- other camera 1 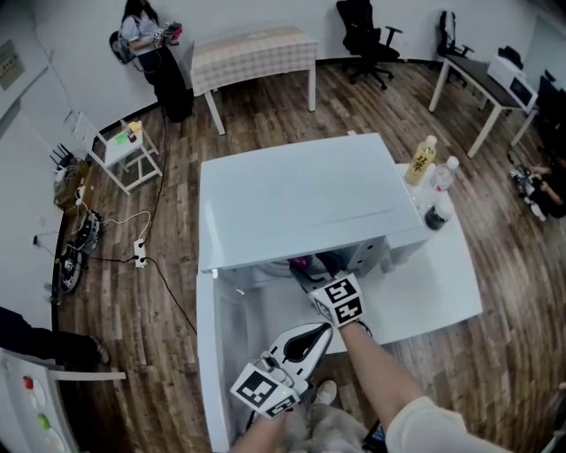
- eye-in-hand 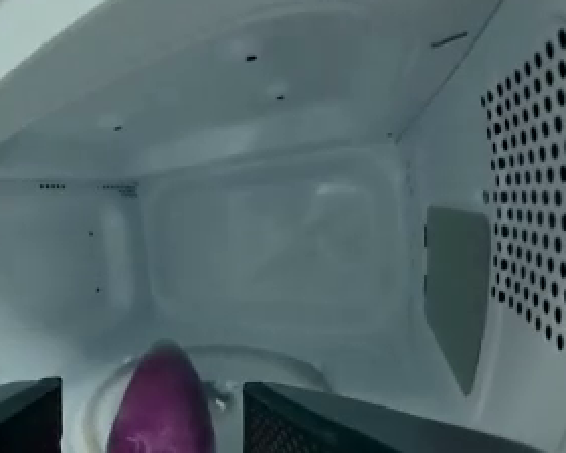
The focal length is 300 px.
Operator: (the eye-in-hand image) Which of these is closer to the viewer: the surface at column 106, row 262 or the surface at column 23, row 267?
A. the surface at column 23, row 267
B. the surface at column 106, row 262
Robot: A. the surface at column 23, row 267
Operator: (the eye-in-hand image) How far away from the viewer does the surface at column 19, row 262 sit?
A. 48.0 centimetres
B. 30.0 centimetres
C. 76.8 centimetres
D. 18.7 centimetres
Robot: D. 18.7 centimetres
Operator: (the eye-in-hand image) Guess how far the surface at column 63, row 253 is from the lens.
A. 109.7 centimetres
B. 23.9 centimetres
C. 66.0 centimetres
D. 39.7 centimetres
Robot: B. 23.9 centimetres
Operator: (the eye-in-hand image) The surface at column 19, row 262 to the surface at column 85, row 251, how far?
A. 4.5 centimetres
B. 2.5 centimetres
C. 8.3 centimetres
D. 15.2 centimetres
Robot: C. 8.3 centimetres
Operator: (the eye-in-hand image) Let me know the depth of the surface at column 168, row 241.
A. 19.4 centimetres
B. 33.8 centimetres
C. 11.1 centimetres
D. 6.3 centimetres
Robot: B. 33.8 centimetres
